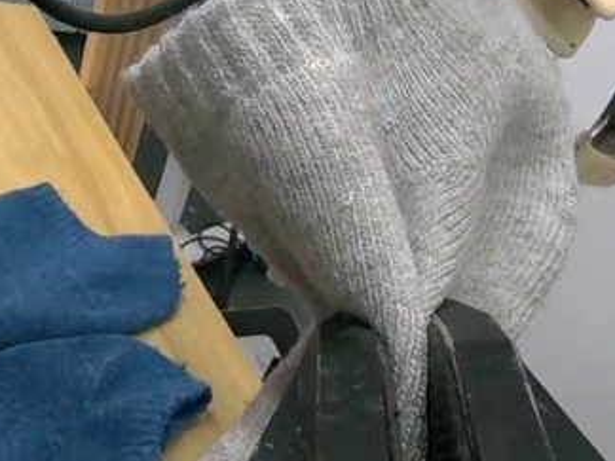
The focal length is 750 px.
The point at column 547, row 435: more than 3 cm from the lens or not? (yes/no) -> Yes.
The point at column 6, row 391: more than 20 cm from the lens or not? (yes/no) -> Yes.
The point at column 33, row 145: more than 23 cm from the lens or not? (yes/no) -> Yes.
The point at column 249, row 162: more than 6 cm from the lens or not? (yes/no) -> Yes.
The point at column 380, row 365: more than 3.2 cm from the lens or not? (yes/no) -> Yes.
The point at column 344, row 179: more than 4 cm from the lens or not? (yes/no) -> Yes.
